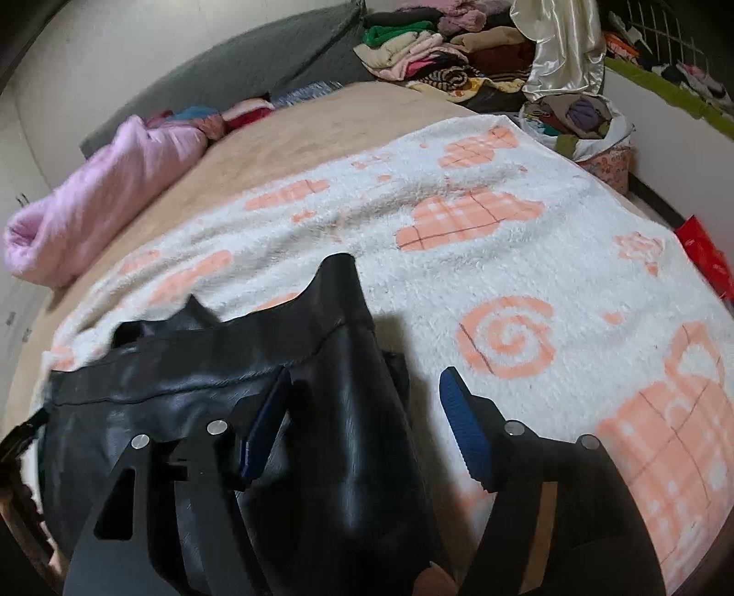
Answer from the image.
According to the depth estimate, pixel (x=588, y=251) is 17.9 centimeters from the camera.
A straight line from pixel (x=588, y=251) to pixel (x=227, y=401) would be 27.9 centimeters long.
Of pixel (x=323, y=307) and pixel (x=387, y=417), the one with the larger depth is pixel (x=323, y=307).
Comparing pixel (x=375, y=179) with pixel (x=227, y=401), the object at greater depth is pixel (x=375, y=179).
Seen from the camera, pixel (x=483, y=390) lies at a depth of 14.4 centimeters.
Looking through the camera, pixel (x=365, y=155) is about 40.3 centimeters away.
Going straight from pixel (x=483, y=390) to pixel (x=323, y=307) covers 9.9 centimeters.
